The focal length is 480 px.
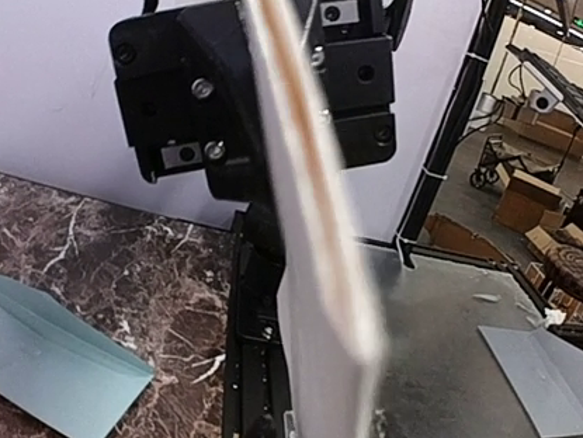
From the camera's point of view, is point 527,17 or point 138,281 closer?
point 138,281

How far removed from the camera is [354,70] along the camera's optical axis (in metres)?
0.168

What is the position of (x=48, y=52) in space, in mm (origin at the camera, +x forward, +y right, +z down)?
(655, -382, -250)

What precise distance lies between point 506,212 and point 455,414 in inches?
131.79

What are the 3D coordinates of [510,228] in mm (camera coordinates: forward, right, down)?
(3470, 1688, 93)

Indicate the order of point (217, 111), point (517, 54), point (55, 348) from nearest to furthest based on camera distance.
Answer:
point (217, 111)
point (55, 348)
point (517, 54)

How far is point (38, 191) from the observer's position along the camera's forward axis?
0.653 meters

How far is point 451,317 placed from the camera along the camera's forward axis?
26.69 inches

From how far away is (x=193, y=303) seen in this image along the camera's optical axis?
0.556m

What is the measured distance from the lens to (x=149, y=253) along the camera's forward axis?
0.615 metres

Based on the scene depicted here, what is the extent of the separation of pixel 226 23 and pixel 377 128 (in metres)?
0.070

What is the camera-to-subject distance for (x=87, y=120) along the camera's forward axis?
27.86 inches

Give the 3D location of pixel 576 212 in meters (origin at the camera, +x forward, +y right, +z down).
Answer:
(3.270, 2.188, -0.011)

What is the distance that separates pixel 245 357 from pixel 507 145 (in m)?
4.207

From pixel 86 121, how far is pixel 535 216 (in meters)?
3.462

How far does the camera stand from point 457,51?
68.6 cm

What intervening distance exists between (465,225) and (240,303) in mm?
2945

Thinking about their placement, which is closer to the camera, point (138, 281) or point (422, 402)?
point (422, 402)

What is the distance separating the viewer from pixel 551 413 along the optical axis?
1.708 feet

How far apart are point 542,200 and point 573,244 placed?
1.537ft

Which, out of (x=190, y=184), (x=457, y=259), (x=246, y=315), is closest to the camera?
(x=246, y=315)

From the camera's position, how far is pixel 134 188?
76.4 centimetres

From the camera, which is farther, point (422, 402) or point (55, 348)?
point (422, 402)
